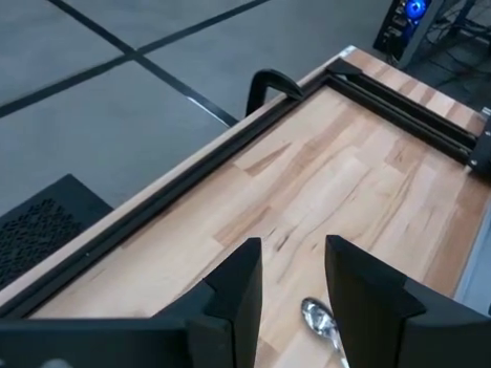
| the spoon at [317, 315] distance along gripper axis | 9.0 inches |
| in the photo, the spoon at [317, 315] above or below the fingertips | Below |
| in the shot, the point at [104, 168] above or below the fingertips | Above |
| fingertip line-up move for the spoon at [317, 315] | Right 2.1 inches, down 8.5 inches |
